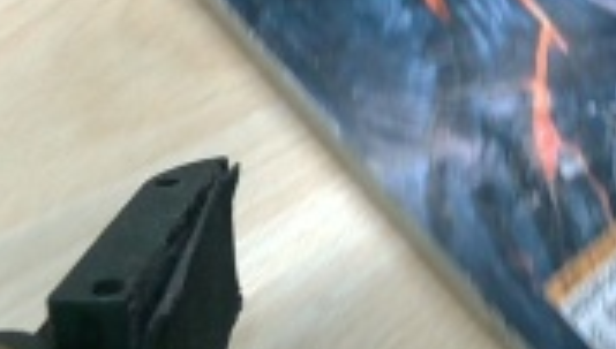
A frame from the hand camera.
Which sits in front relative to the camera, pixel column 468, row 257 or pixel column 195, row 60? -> pixel column 468, row 257
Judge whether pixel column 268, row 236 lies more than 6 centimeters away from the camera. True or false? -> True
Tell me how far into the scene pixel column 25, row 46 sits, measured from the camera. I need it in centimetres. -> 14.7
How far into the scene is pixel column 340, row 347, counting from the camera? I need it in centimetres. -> 12.4
